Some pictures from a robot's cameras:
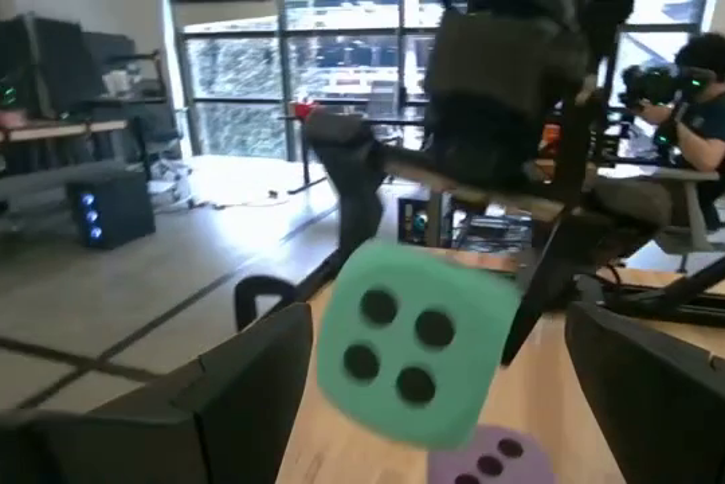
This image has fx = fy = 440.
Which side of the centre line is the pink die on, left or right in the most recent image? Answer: right
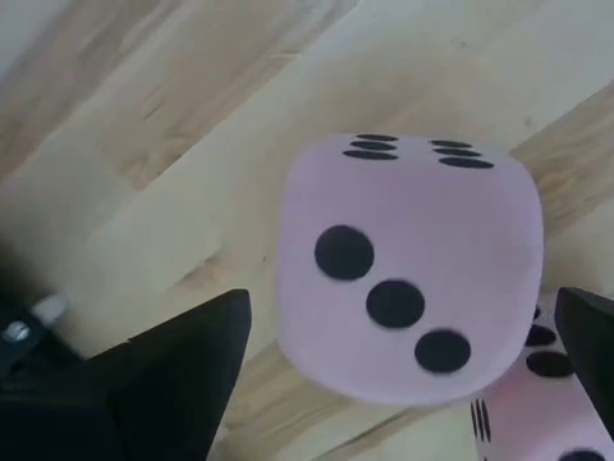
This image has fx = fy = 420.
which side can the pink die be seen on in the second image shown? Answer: right
